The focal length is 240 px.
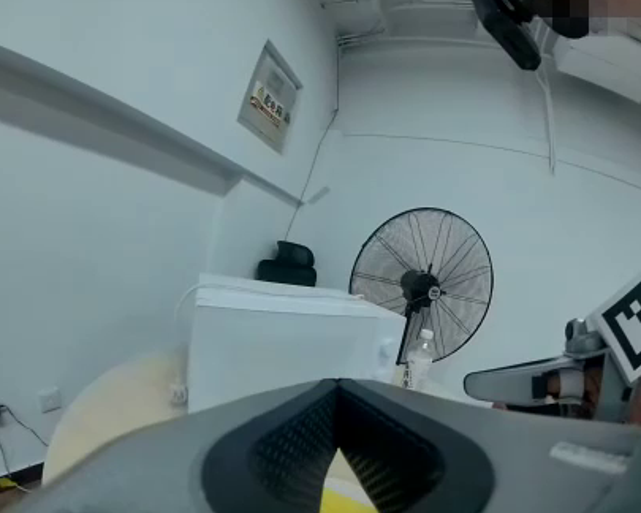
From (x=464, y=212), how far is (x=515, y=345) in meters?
0.992

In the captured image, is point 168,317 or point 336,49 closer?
point 168,317

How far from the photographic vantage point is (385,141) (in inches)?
67.98

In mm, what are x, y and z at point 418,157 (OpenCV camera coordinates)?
(720, -740, 1625)

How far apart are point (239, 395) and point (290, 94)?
5.659 ft

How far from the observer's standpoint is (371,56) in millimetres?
1804

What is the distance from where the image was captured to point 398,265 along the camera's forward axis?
1.101 m

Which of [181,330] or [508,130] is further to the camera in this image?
[508,130]

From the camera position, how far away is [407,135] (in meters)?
1.665

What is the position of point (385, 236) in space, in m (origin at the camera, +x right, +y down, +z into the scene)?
(0.295, -0.091, 1.061)

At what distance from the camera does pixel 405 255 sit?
1095mm

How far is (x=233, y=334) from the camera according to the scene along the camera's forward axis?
0.362 metres

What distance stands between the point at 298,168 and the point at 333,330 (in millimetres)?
1472

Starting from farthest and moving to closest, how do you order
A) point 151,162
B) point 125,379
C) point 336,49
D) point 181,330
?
point 336,49, point 181,330, point 151,162, point 125,379

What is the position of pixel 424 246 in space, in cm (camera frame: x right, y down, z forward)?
(50.3, -5.2, 109.2)

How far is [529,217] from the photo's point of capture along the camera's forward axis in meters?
1.305

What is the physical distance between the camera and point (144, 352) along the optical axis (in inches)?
38.23

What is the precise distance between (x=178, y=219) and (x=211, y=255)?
298 mm

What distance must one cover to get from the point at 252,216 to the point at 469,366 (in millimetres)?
1756

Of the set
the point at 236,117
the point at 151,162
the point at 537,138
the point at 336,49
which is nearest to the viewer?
the point at 151,162

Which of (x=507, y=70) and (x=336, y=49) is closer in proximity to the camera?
(x=507, y=70)

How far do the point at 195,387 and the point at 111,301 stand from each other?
0.816m

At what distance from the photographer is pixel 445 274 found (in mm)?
1098
